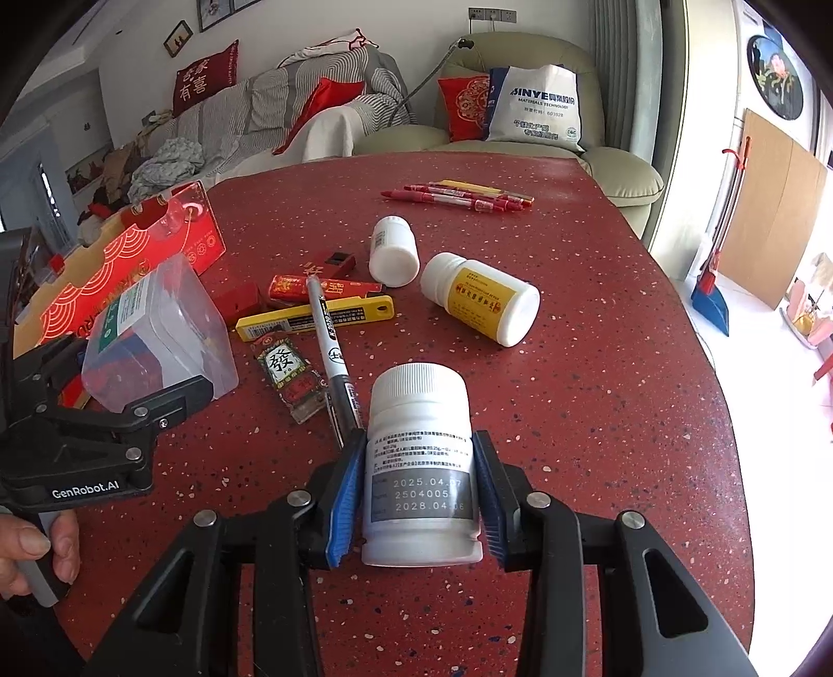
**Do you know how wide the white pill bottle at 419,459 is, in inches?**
1.3 in

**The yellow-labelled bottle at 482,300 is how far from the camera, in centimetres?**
15.6 cm

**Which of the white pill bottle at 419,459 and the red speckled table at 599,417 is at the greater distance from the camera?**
the red speckled table

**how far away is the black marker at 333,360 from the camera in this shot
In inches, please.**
6.0 in

